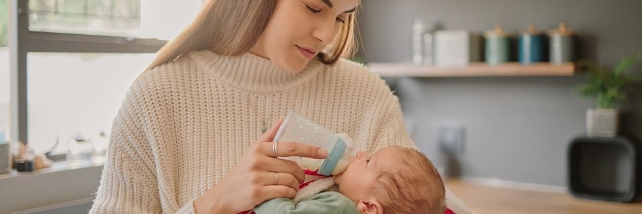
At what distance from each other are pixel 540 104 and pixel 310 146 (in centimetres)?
259

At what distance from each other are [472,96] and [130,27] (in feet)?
6.25

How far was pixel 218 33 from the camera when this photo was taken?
52.1 inches

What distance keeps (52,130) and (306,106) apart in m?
1.77

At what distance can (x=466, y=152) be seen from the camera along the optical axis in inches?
143

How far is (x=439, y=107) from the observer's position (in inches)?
145

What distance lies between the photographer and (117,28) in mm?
2941

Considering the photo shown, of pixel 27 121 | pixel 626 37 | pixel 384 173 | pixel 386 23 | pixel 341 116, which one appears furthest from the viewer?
pixel 386 23

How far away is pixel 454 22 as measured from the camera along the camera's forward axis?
3.57 metres

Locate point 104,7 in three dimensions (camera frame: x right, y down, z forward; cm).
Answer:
(-100, -46, 288)

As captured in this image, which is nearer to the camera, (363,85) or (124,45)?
(363,85)

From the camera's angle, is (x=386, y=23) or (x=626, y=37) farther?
(x=386, y=23)

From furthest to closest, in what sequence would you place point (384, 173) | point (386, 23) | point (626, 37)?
point (386, 23) → point (626, 37) → point (384, 173)

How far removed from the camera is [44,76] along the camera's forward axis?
104 inches

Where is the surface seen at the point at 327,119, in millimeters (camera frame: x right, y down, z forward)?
(15, 27, 1376)

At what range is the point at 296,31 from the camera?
1.19 meters

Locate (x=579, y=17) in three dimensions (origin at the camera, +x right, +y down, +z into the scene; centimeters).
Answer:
(133, -46, 321)

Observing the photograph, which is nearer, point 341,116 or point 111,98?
point 341,116

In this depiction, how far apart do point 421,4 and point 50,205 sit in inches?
91.2

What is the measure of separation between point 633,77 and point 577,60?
276 mm

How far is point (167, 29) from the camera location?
3.21m

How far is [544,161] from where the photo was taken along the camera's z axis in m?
3.40

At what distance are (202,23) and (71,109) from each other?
1.75m
